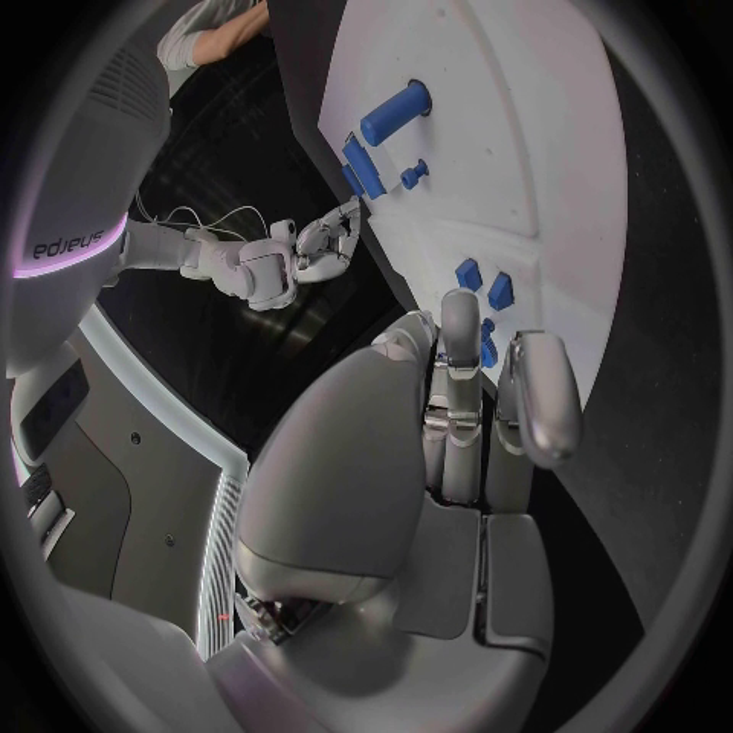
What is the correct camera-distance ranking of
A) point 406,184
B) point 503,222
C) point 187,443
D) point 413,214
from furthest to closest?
point 187,443 > point 413,214 > point 406,184 > point 503,222

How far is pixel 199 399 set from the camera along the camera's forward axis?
1.105m

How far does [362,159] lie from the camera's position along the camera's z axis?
0.171m

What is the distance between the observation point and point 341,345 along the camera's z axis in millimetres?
943

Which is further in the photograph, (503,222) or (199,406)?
(199,406)

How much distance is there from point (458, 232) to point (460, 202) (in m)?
0.032

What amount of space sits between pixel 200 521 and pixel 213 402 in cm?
59.9

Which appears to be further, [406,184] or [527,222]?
[406,184]

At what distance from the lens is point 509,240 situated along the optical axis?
4.27 inches

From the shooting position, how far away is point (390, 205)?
0.249 meters

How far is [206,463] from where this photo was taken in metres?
1.031

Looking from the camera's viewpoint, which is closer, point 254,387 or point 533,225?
point 533,225

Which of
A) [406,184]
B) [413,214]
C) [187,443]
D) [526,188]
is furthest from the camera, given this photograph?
[187,443]

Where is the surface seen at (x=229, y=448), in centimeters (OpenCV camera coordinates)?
(-93.3, 41.8, 120.1)

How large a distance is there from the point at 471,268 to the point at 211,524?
1.485 m

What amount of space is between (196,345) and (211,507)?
771 millimetres

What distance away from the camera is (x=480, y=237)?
0.132m

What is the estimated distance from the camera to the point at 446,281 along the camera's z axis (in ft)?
0.785

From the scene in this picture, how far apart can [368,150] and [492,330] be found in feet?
0.626

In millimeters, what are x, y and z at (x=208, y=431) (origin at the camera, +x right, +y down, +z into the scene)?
(-1069, 323, 1144)

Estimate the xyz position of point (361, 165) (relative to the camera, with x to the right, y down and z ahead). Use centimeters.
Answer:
(-0.6, -17.2, 17.6)

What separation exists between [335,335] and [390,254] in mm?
585

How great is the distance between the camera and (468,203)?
0.382ft
